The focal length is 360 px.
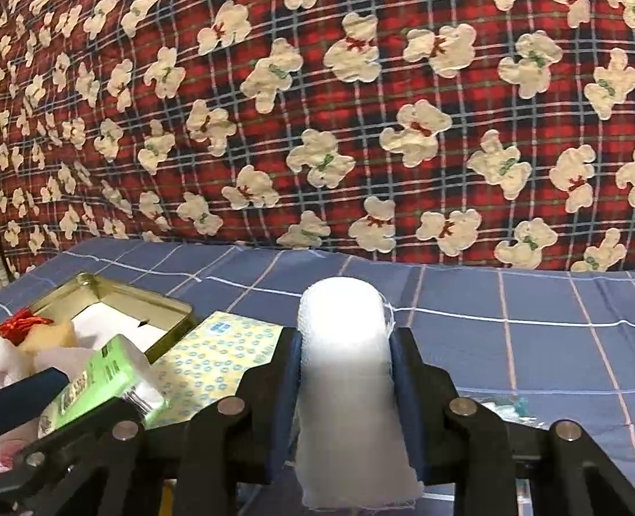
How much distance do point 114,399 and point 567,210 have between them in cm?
43.4

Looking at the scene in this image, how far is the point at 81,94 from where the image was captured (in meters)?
0.45

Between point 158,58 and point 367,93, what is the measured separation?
0.28 metres

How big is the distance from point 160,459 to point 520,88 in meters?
0.39

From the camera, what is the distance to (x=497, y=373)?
23.8cm

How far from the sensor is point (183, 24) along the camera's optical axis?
0.35 m

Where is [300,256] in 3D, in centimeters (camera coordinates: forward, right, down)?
(44.1, -2.1, -0.2)

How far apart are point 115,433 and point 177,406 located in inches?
4.54

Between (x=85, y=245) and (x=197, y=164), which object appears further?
(x=85, y=245)

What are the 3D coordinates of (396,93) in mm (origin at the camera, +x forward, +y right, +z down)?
(331, 79, -168)

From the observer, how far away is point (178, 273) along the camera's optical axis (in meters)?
0.44

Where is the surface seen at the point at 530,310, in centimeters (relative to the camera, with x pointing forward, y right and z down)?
(30.0, 20.6, 5.3)

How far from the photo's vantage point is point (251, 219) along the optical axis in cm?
46.0

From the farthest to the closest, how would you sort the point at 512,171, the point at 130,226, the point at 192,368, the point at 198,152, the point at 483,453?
the point at 130,226, the point at 198,152, the point at 512,171, the point at 192,368, the point at 483,453

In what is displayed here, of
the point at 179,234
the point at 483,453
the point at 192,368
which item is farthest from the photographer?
the point at 179,234

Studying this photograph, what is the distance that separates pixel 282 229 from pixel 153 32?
32.6 centimetres

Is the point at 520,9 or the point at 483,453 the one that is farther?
the point at 520,9

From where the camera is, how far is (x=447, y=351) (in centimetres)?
27.0

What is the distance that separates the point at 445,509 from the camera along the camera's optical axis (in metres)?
0.15

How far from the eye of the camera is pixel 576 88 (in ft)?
0.88

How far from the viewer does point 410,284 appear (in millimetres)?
368

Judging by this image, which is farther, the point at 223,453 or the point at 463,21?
the point at 463,21

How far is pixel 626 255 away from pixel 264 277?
17.68 inches
